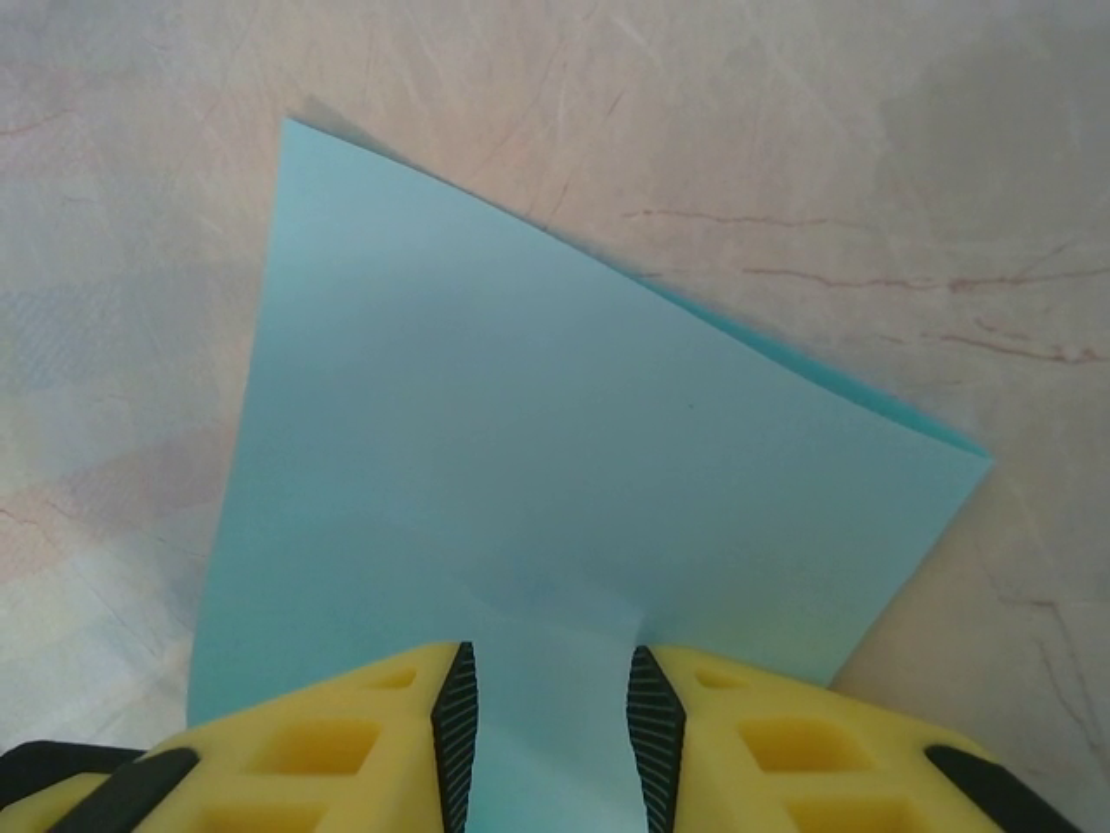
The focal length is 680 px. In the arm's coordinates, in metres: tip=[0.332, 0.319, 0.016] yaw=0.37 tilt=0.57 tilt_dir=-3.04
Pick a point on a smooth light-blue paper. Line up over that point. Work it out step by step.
Smooth light-blue paper: at (503, 450)
Where the gripper would land: (579, 652)
Error right in the image ≈ -0.011 m
Error up in the image ≈ 0.029 m
Image right, in the arm's axes = (cos(yaw), sin(yaw)) = (cos(0.37), sin(0.37)) = (0.932, 0.362)
Image up, in the arm's axes = (-sin(yaw), cos(yaw)) = (-0.362, 0.932)
Move = error right × image right + error up × image up = -0.011 × (0.932, 0.362) + 0.029 × (-0.362, 0.932) = (-0.021, 0.023) m
New position = tip + move = (0.332, 0.319) + (-0.021, 0.023) = (0.311, 0.342) m
Distance to move = √((-0.021)² + 0.023²) = 0.031 m
Lined up to begin with (within 0.02 m)? 0.031 ≥ 0.02, so no
